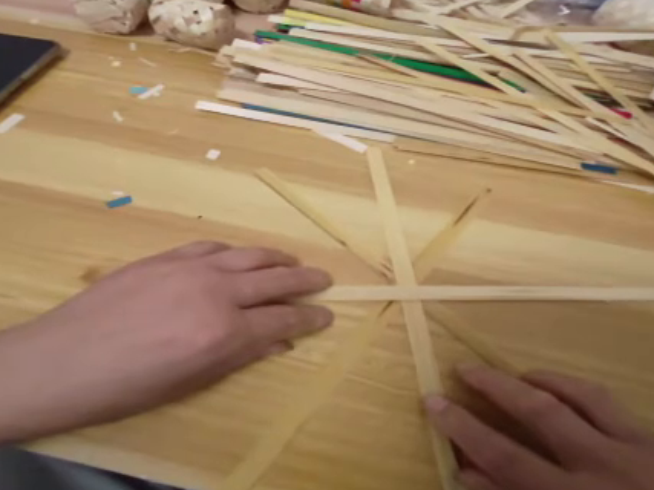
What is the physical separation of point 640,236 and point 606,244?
1.18 inches

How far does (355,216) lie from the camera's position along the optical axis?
32.1cm

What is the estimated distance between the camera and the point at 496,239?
32.6cm

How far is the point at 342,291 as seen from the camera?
0.293m

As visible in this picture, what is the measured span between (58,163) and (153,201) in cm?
7.9

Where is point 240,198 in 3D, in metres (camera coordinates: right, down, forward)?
(-0.058, -0.042, 0.320)

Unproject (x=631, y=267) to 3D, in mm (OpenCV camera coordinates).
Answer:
(195, 17, 327)

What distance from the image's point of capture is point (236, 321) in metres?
0.217

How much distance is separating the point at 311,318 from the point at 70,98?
0.977 feet

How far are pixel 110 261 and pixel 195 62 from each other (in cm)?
25.2

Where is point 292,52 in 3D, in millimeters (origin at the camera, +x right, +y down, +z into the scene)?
(-30, -220, 382)

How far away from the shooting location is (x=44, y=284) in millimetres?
276

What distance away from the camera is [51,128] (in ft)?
1.109

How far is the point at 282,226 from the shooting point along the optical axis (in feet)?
1.026

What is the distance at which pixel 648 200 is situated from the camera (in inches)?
14.21

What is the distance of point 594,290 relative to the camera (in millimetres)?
314

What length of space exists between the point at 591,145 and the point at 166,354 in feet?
1.126
